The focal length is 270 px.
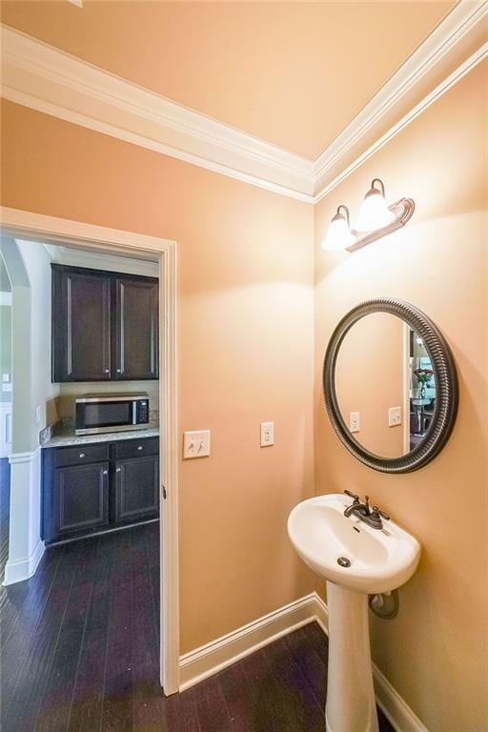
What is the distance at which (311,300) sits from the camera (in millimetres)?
1664

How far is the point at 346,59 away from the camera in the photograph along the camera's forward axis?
104 cm

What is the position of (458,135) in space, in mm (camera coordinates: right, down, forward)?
(769, -824, 952)

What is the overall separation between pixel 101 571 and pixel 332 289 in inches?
104

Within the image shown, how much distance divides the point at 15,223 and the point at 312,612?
254 cm

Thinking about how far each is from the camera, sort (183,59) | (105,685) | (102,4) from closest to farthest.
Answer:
1. (102,4)
2. (183,59)
3. (105,685)

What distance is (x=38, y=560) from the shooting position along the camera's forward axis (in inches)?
83.4

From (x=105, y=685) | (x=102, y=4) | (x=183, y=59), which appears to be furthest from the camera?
(x=105, y=685)

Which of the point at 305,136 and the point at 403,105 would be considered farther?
the point at 305,136

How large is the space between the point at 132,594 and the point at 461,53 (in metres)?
3.23

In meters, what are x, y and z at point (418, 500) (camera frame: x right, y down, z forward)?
(0.73, 0.56, 1.10)

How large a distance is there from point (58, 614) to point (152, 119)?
9.33 ft

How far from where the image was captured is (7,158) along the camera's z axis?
1.02m

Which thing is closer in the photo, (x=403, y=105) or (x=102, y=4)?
(x=102, y=4)

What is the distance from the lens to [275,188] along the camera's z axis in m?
1.53

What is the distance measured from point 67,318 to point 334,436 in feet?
8.33

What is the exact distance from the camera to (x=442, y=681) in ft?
3.29

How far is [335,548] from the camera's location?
1.29m

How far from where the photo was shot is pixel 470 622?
36.4 inches

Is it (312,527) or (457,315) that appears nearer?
(457,315)

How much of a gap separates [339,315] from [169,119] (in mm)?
1261

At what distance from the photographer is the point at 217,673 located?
4.46ft

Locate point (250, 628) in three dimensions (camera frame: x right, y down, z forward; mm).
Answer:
(34, 1448, 1466)
